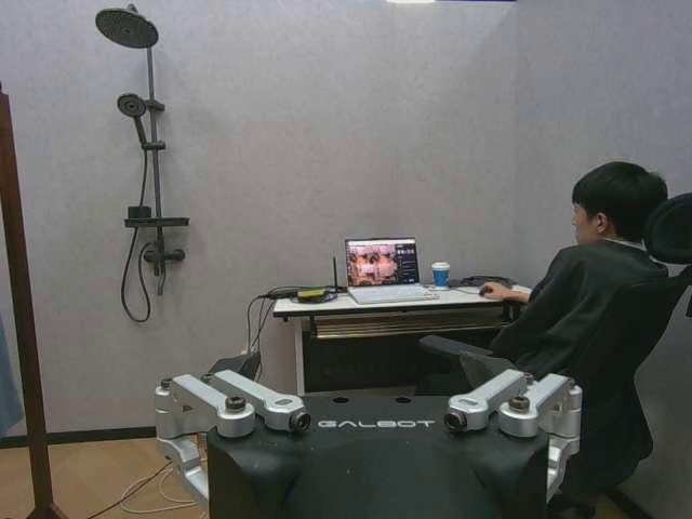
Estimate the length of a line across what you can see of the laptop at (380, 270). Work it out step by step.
Real size ~ 33.9 cm
Edge pixels: (347, 273), (418, 267)
Size in pixels = sqrt((418 - 347)**2 + (273 - 267)**2) = 71 px
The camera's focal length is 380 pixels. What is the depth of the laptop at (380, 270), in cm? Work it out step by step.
Depth = focal length * real size / size in pixels = 380 * 33.9 / 71 = 181.4 cm
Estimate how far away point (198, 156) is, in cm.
177.6
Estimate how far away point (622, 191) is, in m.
0.988
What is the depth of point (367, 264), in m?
1.725
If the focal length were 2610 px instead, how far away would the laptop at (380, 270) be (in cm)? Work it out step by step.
Depth = focal length * real size / size in pixels = 2610 * 33.9 / 71 = 1246.2 cm
